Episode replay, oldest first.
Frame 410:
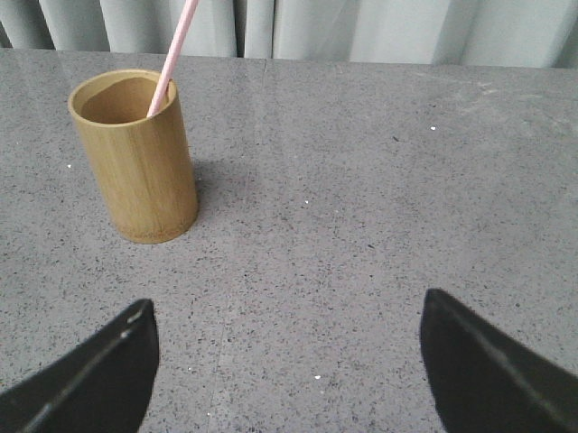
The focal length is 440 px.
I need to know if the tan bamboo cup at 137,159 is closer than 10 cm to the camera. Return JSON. {"result": false}
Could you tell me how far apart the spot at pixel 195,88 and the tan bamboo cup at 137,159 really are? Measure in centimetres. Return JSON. {"result_cm": 29.3}
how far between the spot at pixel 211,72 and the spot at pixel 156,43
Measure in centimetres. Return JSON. {"result_cm": 12.5}
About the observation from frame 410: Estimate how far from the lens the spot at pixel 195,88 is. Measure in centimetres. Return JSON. {"result_cm": 59.5}
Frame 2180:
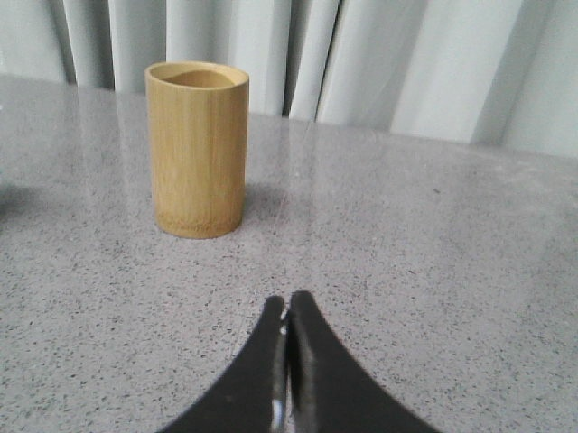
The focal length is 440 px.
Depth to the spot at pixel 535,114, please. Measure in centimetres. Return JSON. {"result_cm": 66.7}
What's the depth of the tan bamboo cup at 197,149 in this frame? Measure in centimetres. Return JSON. {"result_cm": 33.6}
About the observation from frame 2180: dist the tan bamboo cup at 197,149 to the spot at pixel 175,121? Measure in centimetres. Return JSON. {"result_cm": 2.7}
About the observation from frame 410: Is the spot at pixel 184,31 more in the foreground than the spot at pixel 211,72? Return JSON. {"result": true}
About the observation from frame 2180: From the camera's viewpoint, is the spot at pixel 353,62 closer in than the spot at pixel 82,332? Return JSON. {"result": false}
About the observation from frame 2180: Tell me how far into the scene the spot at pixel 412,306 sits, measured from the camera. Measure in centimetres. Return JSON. {"result_cm": 33.0}
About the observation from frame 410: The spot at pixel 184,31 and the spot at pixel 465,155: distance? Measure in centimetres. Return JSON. {"result_cm": 33.5}
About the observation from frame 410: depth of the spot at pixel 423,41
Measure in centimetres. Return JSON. {"result_cm": 64.3}
